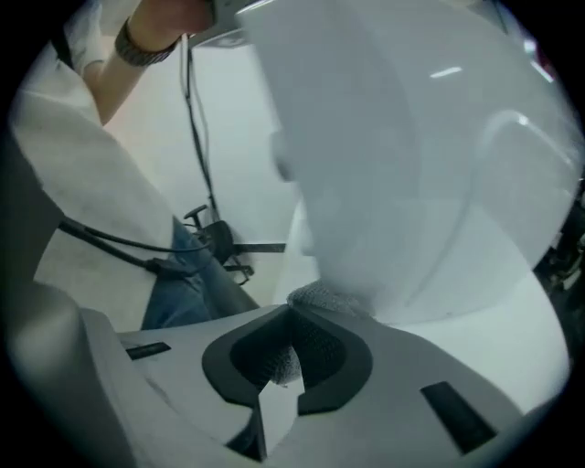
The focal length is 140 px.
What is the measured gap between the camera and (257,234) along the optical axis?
65.58 inches

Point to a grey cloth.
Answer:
[321,297]

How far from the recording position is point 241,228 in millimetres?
1654

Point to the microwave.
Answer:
(410, 184)

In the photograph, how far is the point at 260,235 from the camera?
166.5cm
